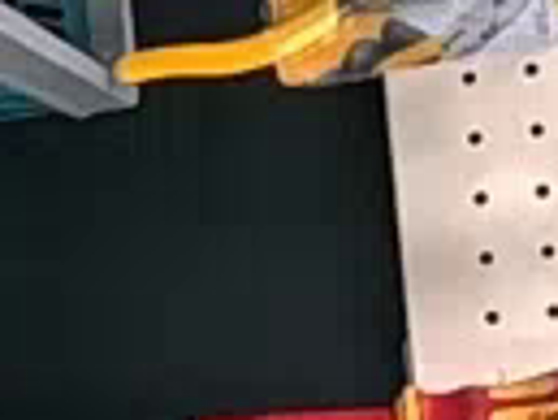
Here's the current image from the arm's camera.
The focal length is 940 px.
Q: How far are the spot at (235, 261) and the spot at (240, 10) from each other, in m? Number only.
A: 0.138
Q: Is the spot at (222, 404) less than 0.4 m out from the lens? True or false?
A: false
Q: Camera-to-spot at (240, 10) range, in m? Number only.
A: 0.533
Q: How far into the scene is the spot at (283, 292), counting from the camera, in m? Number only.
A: 0.517
